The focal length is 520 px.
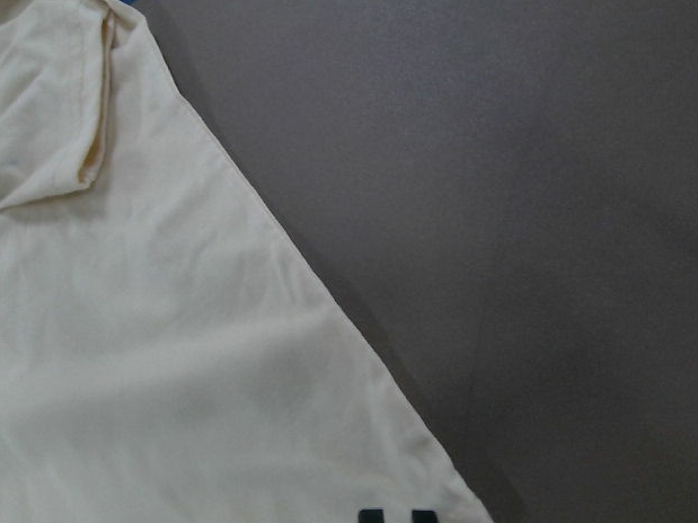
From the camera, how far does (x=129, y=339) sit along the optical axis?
0.694ft

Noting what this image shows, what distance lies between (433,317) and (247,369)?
7.1 cm

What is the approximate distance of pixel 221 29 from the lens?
0.228 meters

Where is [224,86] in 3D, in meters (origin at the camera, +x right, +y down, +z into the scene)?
(-0.053, -0.075, 0.222)

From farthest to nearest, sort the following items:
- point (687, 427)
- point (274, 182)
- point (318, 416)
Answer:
1. point (274, 182)
2. point (318, 416)
3. point (687, 427)

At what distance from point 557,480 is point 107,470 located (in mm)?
164

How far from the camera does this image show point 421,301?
0.181m

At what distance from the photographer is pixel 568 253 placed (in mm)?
169

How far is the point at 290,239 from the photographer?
0.655 ft

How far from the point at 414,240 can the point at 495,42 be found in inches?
3.09

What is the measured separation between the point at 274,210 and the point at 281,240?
1.3 centimetres

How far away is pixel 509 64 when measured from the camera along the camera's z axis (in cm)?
18.6

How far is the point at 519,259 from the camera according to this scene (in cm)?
17.3

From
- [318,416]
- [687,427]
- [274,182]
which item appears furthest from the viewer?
[274,182]

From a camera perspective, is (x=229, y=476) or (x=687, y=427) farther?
(x=229, y=476)

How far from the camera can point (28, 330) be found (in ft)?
0.747

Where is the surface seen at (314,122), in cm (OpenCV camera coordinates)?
(-1.4, -5.5, 20.6)

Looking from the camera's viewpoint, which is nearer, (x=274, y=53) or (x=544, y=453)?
(x=544, y=453)

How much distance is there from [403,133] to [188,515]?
160 millimetres

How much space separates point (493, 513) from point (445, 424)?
3.0 cm

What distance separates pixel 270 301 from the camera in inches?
7.72

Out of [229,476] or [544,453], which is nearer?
[544,453]

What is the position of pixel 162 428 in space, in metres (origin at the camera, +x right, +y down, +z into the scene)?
(-0.071, 0.064, 0.199)
